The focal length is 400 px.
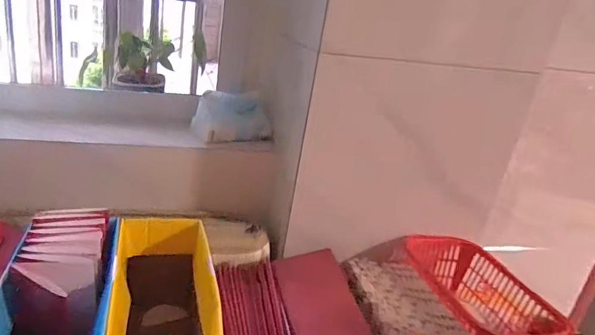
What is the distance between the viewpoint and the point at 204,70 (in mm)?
1033

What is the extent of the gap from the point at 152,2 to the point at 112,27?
0.123 meters

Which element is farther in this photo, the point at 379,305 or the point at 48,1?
the point at 48,1

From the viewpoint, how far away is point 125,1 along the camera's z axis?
0.938 meters

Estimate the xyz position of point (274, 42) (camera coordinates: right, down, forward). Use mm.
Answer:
(-45, -228, 718)

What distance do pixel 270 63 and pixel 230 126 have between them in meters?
0.144

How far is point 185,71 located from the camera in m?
1.046

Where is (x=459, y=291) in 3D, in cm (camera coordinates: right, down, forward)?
(27.8, 21.7, 78.1)

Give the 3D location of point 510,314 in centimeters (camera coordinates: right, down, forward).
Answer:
(32.4, 22.7, 70.4)

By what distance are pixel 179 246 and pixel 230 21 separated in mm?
423

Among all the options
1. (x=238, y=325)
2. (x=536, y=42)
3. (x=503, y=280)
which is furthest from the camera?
(x=503, y=280)

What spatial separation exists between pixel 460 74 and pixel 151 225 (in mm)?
537

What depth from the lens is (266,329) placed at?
1.704 ft

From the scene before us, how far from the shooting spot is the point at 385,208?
783 mm

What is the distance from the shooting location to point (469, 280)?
77.0 cm

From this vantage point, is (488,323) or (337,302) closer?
(337,302)

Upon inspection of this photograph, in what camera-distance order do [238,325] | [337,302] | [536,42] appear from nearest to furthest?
[238,325], [337,302], [536,42]

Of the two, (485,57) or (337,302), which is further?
(485,57)

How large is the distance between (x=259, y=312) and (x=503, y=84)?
511 mm

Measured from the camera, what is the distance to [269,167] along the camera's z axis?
0.729m

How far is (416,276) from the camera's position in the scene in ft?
2.269

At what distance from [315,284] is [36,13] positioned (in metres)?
0.891

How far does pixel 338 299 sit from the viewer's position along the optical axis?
1.878 ft
